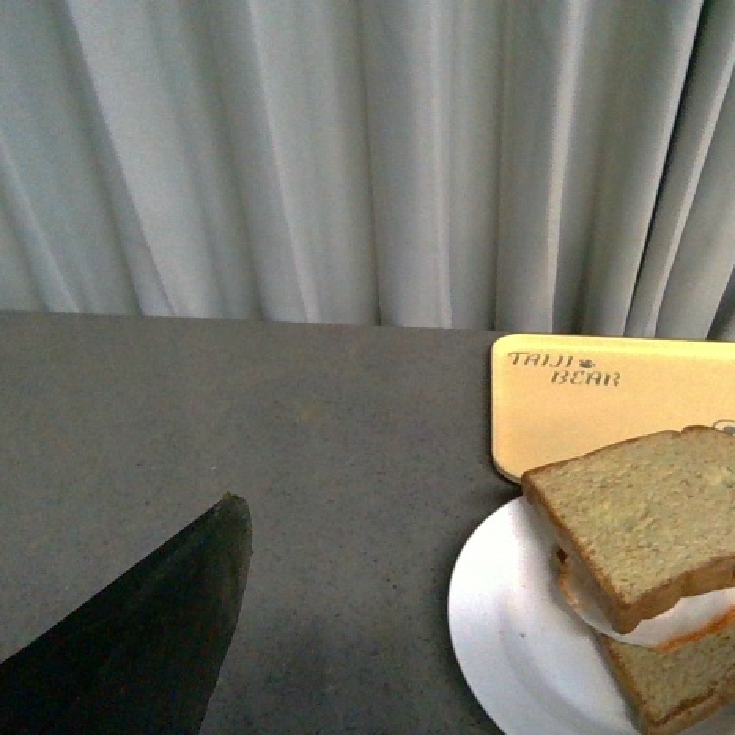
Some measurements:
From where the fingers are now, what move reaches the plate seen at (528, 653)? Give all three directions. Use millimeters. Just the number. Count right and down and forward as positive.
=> (40, 234, 149)
